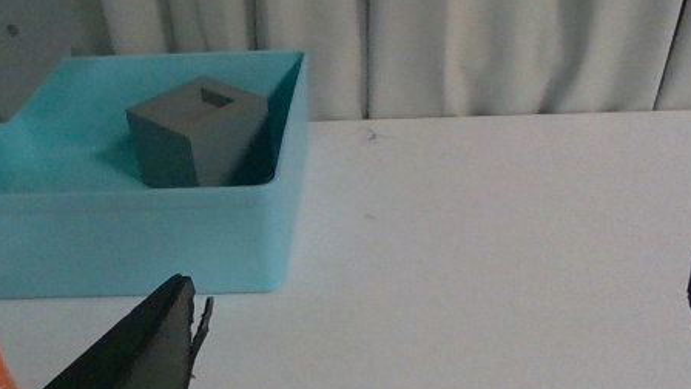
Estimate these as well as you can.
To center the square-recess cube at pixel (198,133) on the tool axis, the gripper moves 148 millimeters to the left and 176 millimeters down.
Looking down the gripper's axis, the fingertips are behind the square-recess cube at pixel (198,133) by 361 millimeters.
